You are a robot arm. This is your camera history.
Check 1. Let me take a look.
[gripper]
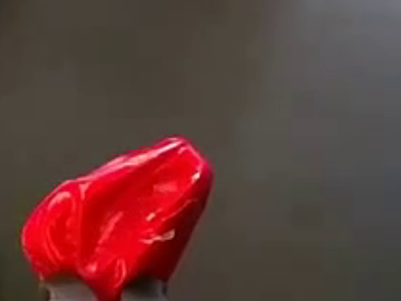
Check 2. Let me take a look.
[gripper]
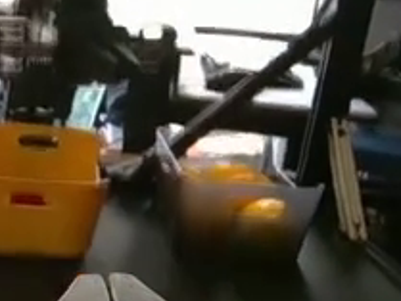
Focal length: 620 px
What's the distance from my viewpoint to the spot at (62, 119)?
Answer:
73.7 cm
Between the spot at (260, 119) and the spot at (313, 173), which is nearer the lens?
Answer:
The spot at (313, 173)
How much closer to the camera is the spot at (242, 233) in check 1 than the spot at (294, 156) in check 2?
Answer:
66.8 cm
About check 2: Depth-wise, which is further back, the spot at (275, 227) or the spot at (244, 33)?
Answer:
The spot at (244, 33)
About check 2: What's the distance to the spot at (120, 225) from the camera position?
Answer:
65.4 cm
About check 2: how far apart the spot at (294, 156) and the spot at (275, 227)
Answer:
29.4 cm
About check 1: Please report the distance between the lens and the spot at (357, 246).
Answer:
21.7 cm
